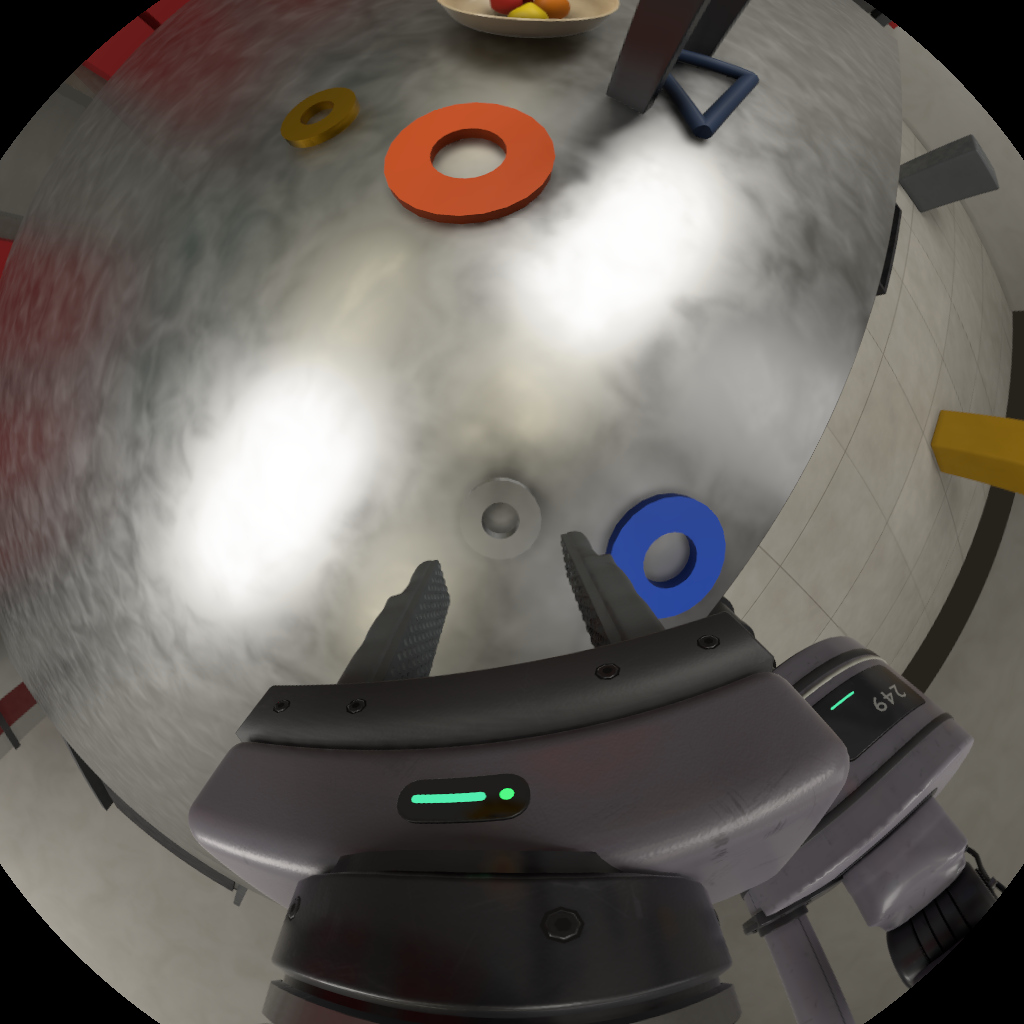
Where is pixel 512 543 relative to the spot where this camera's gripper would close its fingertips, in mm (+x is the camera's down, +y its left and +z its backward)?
(-6, -4, -75)

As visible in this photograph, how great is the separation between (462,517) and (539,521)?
0.053m

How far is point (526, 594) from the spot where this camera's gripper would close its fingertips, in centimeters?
10.6

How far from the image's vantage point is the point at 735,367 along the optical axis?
24.2cm

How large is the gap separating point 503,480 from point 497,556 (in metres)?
0.054

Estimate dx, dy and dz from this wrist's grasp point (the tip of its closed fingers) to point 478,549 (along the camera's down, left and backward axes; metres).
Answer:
(-0.002, 0.019, -0.076)

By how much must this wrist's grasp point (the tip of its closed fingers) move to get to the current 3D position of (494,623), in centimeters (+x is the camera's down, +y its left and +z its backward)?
(6.0, 1.0, -10.5)

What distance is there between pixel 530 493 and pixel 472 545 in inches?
2.13

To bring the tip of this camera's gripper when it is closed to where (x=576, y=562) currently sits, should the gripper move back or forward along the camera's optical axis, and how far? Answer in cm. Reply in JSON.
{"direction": "back", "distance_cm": 4.1}

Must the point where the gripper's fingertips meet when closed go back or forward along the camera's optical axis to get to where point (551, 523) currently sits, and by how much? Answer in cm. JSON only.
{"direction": "forward", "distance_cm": 8.6}

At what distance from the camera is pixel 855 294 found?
218 mm

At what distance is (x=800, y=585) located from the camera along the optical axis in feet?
4.261

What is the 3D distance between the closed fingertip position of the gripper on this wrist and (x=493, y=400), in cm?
12.3

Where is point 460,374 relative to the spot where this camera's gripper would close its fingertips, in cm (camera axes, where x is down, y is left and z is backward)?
(-12.2, 3.1, -5.9)

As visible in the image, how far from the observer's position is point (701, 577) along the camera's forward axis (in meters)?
0.269

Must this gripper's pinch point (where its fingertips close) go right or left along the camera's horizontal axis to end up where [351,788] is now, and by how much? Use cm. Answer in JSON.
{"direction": "left", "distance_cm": 2.1}

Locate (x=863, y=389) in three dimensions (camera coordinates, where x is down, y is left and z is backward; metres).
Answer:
(-0.549, -1.576, -1.086)

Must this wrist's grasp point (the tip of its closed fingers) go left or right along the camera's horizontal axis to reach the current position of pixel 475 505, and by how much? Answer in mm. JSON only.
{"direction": "left", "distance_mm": 21}

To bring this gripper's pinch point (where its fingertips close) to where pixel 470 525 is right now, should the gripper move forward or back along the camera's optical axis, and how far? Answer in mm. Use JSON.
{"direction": "forward", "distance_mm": 71}

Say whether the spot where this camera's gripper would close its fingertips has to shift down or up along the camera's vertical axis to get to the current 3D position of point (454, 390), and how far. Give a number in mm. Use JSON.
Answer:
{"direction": "up", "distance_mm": 111}
